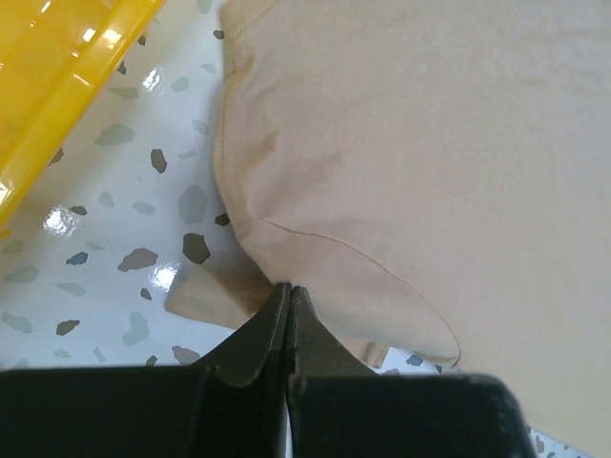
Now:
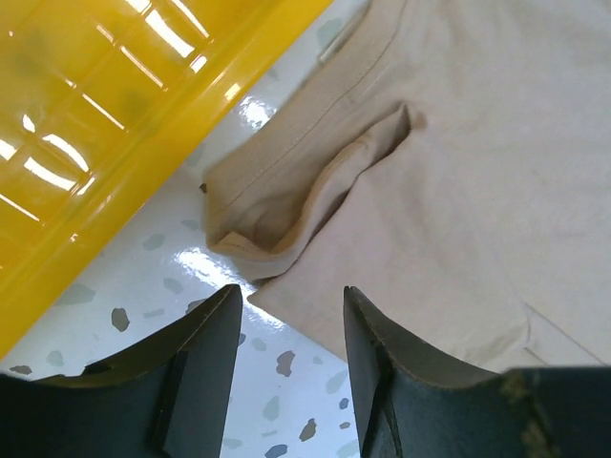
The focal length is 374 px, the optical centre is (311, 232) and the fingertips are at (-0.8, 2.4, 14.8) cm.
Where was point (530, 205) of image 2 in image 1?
[493, 52]
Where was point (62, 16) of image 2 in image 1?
out of view
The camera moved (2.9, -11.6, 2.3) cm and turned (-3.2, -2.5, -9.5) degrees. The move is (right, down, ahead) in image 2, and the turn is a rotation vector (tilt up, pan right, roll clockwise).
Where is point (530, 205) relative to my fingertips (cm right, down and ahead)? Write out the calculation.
Match in image 1: (493, 52)
Lens distortion: small
Without the rotation = (493, 52) rotated by (3.2, 2.5, 9.5) degrees = (550, 57)
Shift in y = 57 − 205 = -148 px
Pixels from centre = 57 − 232 = -175 px
Depth = (focal length × move down − pixels from centre × move ahead) ÷ shift = (374 × (-11.6) − (-175) × 2.3) ÷ (-148) = (-4338.4 − (-402.5)) ÷ (-148) = -3935.9 ÷ (-148) = 26.6 cm
Right of the camera ≈ 15.8 cm
Down from the camera ≈ -1.9 cm
From the fingertips = (right, down, depth) − fingertips = (15.8, -1.9, 26.6) − (-0.8, 2.4, 14.8) = (16.6, -4.3, 11.8) cm
Would closing now pinch that exact spot? no
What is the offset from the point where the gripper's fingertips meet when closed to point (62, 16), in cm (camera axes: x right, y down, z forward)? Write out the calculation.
Match in image 1: out of view, so can't triangulate
Depth by eye ≈ 14.7 cm
Right of the camera ≈ -9.9 cm
Down from the camera ≈ -8.6 cm
From the fingertips = (right, down, depth) − fingertips = (-9.9, -8.6, 14.7) − (-0.8, 2.4, 14.8) = (-9.1, -11.0, -0.1) cm
Would closing now pinch that exact spot? no
